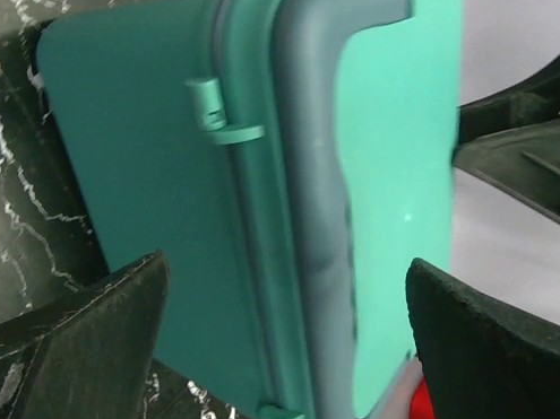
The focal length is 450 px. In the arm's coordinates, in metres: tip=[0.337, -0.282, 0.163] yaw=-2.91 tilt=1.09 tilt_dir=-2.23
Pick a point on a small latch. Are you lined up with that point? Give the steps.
Small latch: at (205, 92)
Spot straight below the gripper: (256, 256)
Gap right in the picture ≈ -0.014 m
Gap up in the picture ≈ 0.056 m
Picture right, in the arm's axes = (cos(yaw), sin(yaw)) = (cos(-2.91), sin(-2.91)) = (-0.973, -0.230)
Picture up, in the arm's axes = (-sin(yaw), cos(yaw)) = (0.230, -0.973)
Move = gap right × picture right + gap up × picture up = -0.014 × (-0.973, -0.230) + 0.056 × (0.230, -0.973) = (0.027, -0.051) m
New position = tip + move = (0.337, -0.282) + (0.027, -0.051) = (0.364, -0.333) m
Length of the move = √(0.027² + (-0.051)²) = 0.058 m
Lined up (within 0.02 m)? 0.058 ≥ 0.02, so no
